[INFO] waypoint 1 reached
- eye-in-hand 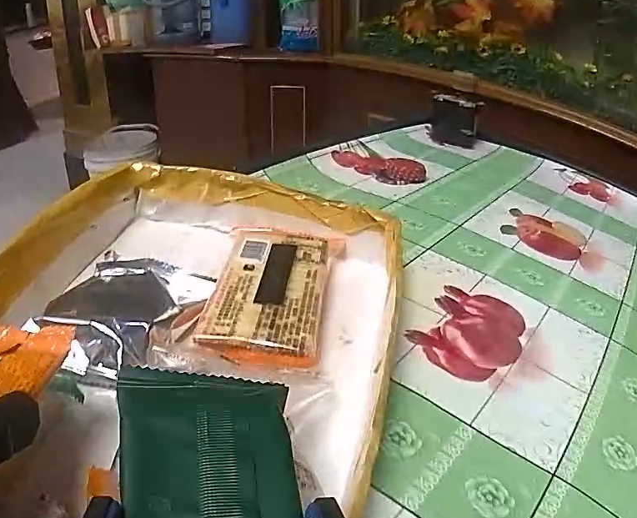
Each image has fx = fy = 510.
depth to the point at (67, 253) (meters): 0.276
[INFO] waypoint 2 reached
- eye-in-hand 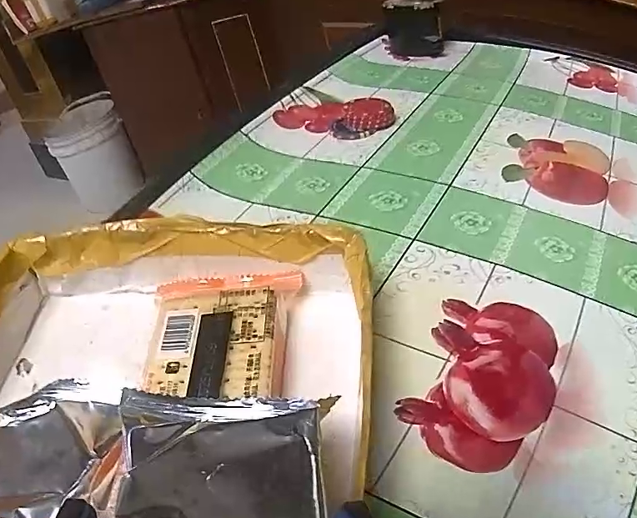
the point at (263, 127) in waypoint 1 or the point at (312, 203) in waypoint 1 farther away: point at (263, 127) in waypoint 1
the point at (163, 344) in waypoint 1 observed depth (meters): 0.232
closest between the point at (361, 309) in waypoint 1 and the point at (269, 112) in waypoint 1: point at (361, 309) in waypoint 1
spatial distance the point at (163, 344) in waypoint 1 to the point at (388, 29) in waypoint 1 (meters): 1.393
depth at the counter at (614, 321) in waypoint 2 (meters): 0.218
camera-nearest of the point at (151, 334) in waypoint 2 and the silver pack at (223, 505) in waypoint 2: silver pack at (223, 505) in waypoint 2
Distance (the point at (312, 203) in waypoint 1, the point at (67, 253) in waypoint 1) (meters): 0.154
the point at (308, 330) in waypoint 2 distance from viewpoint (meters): 0.227
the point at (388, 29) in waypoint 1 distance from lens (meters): 1.390
